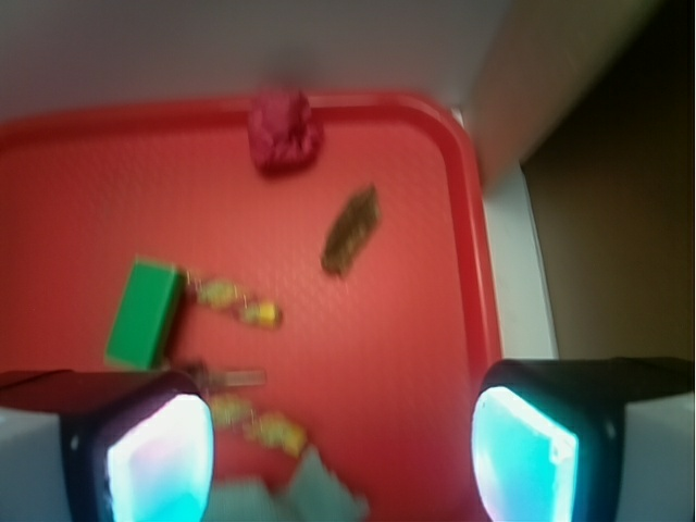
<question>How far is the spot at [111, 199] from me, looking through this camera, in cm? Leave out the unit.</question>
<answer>25.7</answer>
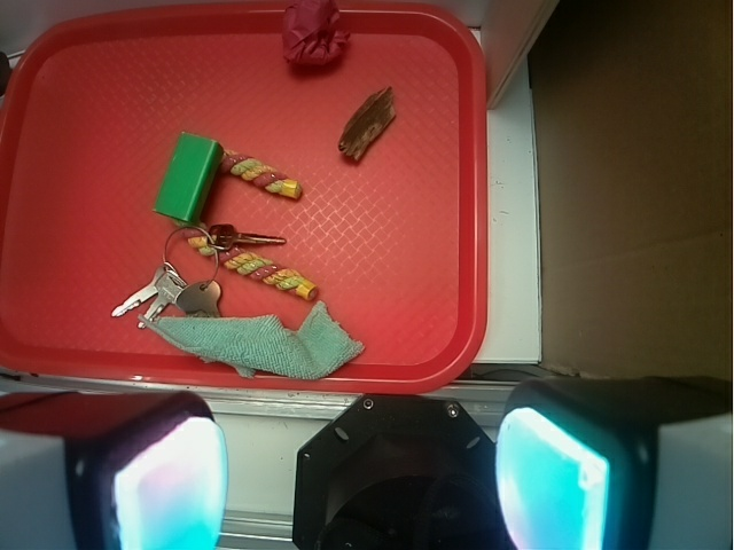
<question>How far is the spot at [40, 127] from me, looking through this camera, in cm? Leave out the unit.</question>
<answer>30.5</answer>
